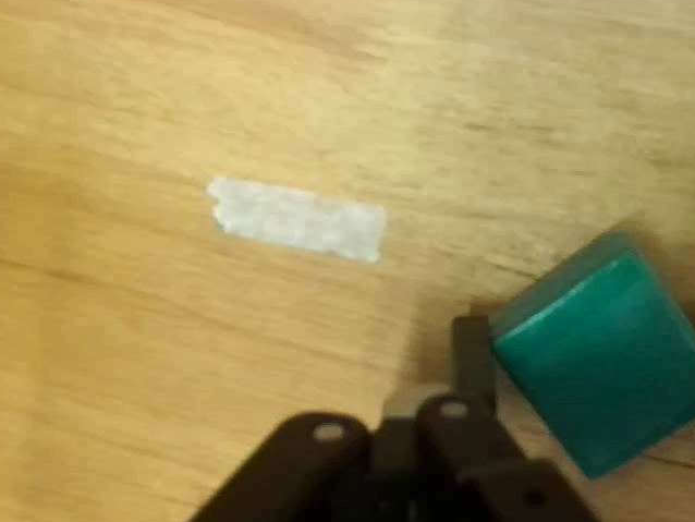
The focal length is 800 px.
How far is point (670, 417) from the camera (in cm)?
15.2
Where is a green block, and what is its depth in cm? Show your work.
Position in the image: (613, 363)
Endpoints: (534, 410), (679, 306)
Span in the image = sqrt((679 - 534)^2 + (410 - 306)^2) = 178 px
True span ≈ 3.4 cm
Distance = focal length * true span / span in the image = 800 * 3.4 / 178 = 15.3 cm
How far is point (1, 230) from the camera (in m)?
0.20
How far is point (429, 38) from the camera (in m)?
0.17
